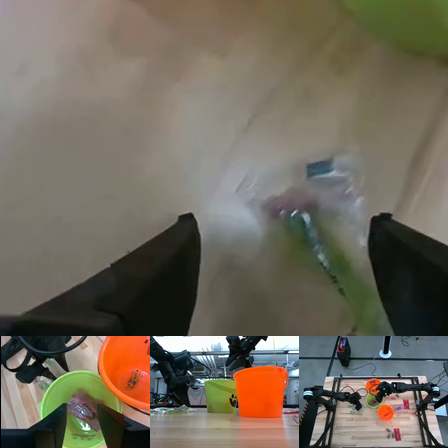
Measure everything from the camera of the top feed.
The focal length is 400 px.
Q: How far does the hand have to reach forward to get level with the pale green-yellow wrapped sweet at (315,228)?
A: Roughly 1.5 cm
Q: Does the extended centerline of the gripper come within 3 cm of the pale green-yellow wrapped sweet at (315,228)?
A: Yep
